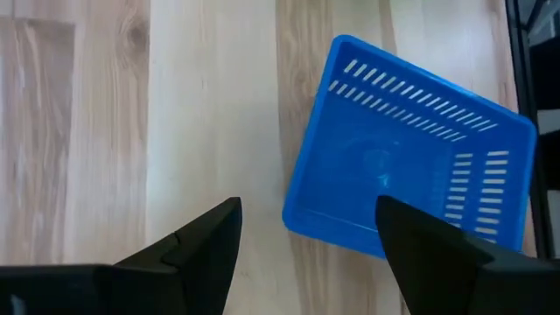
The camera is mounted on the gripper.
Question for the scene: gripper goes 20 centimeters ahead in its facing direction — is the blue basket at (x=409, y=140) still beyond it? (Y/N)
N.

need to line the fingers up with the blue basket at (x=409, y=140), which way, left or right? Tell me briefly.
Right, judging by the image.

